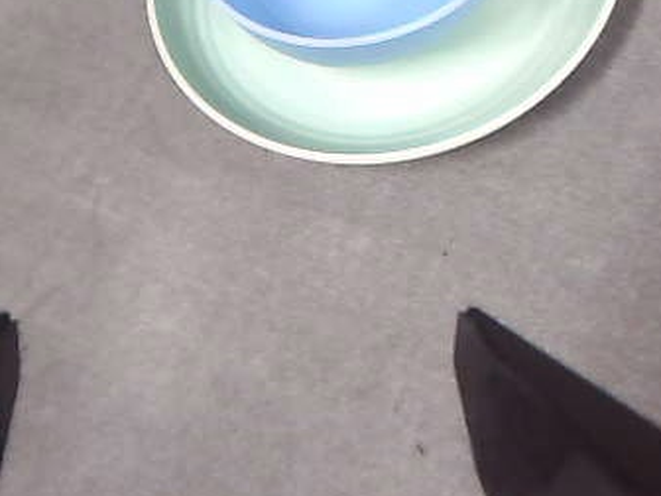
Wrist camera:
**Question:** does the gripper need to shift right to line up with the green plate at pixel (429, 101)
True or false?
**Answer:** true

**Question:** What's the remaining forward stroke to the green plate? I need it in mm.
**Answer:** 241 mm

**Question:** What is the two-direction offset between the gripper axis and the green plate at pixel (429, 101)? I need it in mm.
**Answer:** right: 81 mm, down: 51 mm

